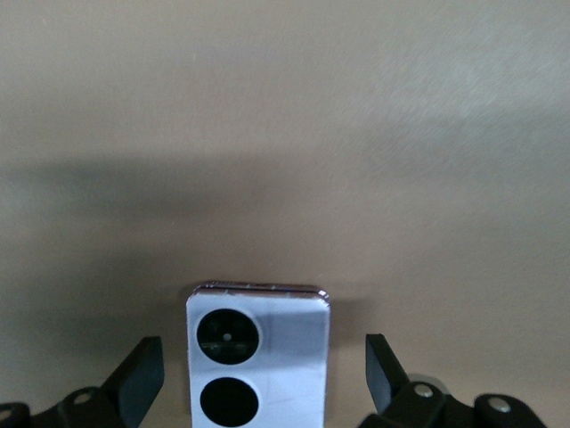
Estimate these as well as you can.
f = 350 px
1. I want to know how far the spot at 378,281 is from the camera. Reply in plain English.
Roughly 180 mm.
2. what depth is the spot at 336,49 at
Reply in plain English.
That's 158 mm.
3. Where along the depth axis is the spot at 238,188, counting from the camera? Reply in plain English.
I'd estimate 173 mm.
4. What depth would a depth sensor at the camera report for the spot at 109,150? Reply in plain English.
Roughly 172 mm.
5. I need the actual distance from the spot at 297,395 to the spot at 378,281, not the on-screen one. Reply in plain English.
I'd say 71 mm.
